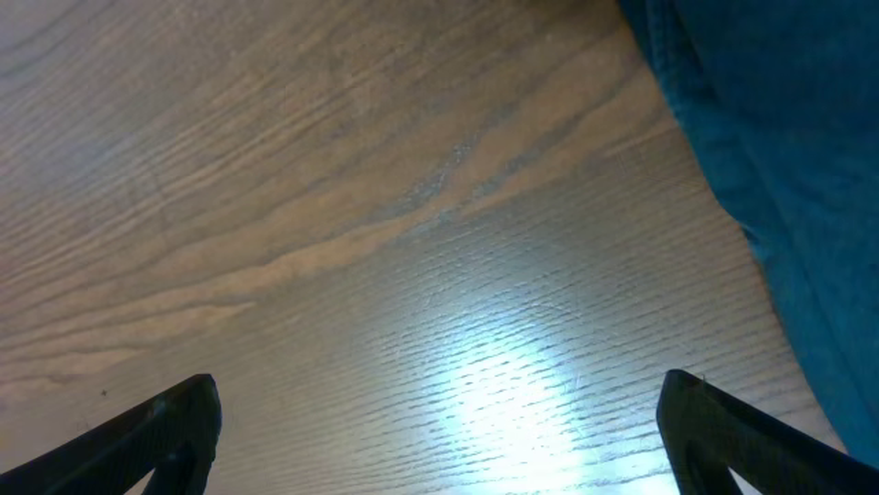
In this image, the blue garment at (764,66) sits on the gripper's right.
In the gripper's camera frame, the direction toward the blue garment is up.
Along the camera's viewing axis, the blue garment is 17.1cm out.
